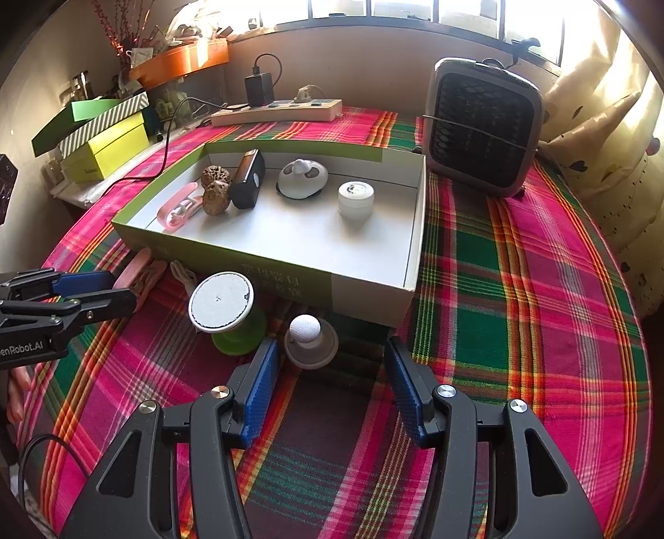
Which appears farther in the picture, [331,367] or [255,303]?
[255,303]

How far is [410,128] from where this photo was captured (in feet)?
1.134

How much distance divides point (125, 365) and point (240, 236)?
0.411 feet

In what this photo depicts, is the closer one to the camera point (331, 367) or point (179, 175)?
point (331, 367)

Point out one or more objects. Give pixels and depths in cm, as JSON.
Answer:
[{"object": "small white jar", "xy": [356, 199], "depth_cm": 17.4}, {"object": "small fan heater", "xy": [483, 125], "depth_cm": 16.8}, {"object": "plaid cloth", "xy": [518, 298], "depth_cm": 14.0}, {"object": "dish", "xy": [319, 354], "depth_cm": 11.1}, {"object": "green-sided open box", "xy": [290, 278], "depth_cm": 12.3}]

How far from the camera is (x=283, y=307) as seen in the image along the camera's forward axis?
0.468 feet

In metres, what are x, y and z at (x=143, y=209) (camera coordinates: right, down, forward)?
(-0.175, -0.065, 0.187)

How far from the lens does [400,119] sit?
380mm

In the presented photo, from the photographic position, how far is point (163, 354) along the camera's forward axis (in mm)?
124

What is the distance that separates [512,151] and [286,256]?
0.716ft

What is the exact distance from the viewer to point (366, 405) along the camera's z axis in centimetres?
10.8

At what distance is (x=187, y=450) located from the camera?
0.091 metres

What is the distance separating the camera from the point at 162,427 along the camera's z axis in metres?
0.057

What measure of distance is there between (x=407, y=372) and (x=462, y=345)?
0.058 metres

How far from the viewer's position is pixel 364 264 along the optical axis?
160 millimetres

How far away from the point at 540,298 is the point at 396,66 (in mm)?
510

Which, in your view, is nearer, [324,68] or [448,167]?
[448,167]

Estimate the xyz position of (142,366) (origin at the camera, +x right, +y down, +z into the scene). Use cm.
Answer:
(-11.4, 5.4, 11.8)
